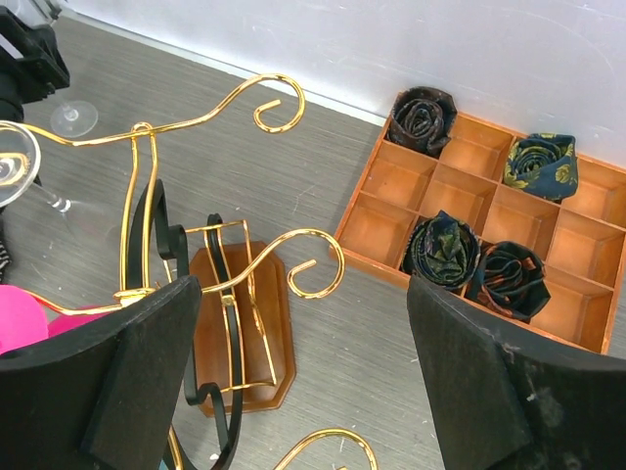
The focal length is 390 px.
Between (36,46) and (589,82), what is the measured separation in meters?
0.599

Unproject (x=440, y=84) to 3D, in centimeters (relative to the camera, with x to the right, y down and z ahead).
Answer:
(17.9, -20.8, 51.4)

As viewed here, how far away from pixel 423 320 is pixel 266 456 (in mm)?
408

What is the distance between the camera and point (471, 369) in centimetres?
9.2

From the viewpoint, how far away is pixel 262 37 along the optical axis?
0.570 metres

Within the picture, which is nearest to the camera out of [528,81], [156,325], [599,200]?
[156,325]

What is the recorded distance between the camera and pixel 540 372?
0.065 meters

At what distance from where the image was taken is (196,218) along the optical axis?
0.553 meters

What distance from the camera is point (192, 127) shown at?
60.1 centimetres

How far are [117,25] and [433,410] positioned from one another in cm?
79.9

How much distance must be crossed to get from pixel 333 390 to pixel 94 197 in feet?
1.440

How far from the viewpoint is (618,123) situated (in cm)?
45.6

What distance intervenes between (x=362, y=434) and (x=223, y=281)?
9.83 inches

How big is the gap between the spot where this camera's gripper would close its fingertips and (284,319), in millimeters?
359

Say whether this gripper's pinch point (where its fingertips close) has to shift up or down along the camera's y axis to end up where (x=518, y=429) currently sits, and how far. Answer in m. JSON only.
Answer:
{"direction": "down", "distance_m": 0.018}

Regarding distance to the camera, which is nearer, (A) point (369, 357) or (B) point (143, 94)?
(A) point (369, 357)

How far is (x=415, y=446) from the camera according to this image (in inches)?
17.94

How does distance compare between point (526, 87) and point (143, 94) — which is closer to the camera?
point (526, 87)

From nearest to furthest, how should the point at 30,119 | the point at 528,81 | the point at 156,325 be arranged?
1. the point at 156,325
2. the point at 528,81
3. the point at 30,119

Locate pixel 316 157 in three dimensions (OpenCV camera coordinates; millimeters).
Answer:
(13, -124, 581)

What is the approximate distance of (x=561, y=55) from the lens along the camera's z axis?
410mm

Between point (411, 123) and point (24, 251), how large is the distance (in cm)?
57.5

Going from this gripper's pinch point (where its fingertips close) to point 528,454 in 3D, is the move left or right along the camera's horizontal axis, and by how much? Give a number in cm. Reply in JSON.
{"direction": "right", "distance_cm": 4.4}

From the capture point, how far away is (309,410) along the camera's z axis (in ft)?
1.544

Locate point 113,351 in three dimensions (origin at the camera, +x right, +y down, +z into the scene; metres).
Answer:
(-0.043, 0.025, 0.084)

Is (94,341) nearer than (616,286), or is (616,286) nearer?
(94,341)

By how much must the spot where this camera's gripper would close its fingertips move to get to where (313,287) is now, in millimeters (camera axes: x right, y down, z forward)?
(10, 47, 369)
